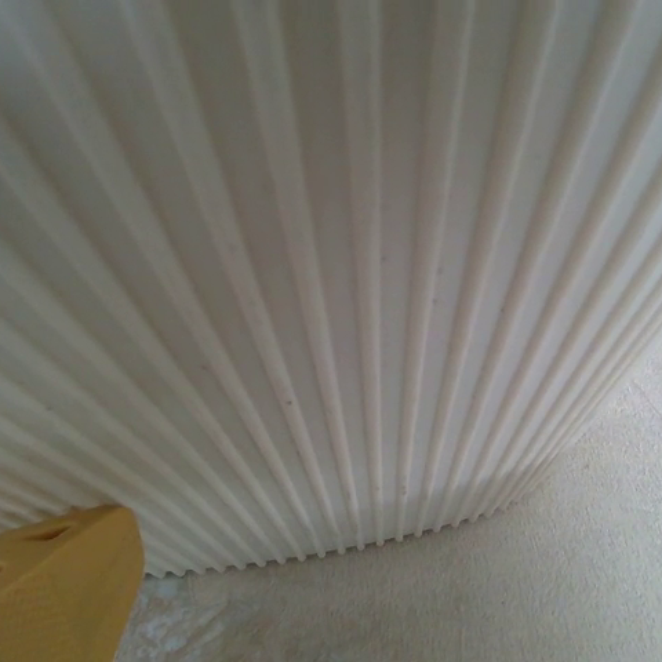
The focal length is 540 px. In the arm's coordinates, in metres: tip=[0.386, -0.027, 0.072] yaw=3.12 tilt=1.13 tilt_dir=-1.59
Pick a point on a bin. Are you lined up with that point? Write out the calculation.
Bin: pixel (375, 276)
Where the gripper would land if lowered vertically: (399, 598)
Offset right in the picture ≈ -0.003 m
Offset up in the picture ≈ 0.011 m
Picture right, in the arm's axes = (cos(yaw), sin(yaw)) = (cos(3.12), sin(3.12)) = (-1.000, 0.022)
Picture up, in the arm's axes = (-sin(yaw), cos(yaw)) = (-0.022, -1.000)
Move = offset right * picture right + offset up * picture up = -0.003 * (-1.000, 0.022) + 0.011 * (-0.022, -1.000) = (0.003, -0.011) m
Goal = tip + move = (0.386, -0.027) + (0.003, -0.011) = (0.389, -0.038) m
Distance to move = sqrt(0.003^2 + (-0.011)^2) = 0.011 m
Lined up (within 0.02 m)? 0.011 < 0.02, so yes
